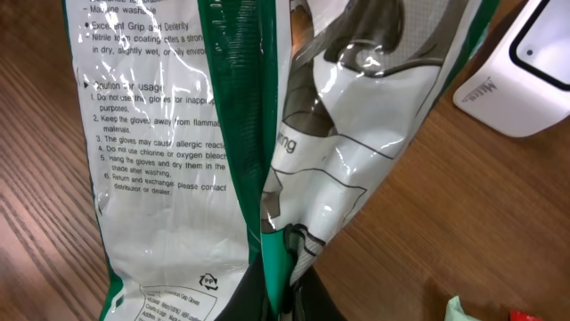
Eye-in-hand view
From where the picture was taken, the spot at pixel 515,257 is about 28.7 centimeters away.
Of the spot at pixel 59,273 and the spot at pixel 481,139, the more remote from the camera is the spot at pixel 481,139.
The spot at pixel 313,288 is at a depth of 6.8 centimeters.
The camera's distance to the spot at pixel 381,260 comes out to 28.2 centimeters.
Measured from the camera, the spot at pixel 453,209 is 29.6 centimeters away.
